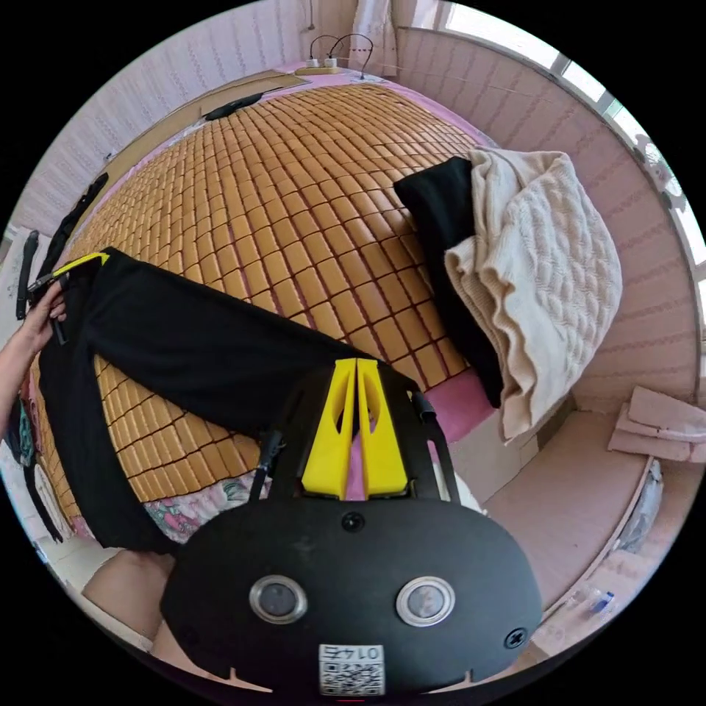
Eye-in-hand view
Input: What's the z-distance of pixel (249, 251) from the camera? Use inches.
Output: 8.0 inches
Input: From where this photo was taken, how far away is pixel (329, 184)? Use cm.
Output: 21.2 centimeters
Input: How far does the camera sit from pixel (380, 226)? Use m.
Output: 0.207 meters
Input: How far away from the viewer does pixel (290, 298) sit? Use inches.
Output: 7.8 inches
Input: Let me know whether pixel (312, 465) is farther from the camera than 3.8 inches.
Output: no
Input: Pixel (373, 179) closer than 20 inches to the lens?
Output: yes
